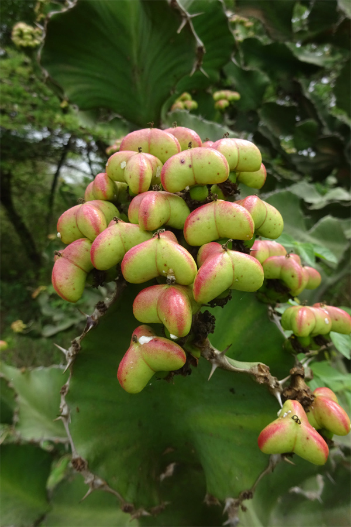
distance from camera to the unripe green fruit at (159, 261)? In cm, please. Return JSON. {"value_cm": 11.6}
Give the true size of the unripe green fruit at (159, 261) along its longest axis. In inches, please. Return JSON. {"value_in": 0.8}
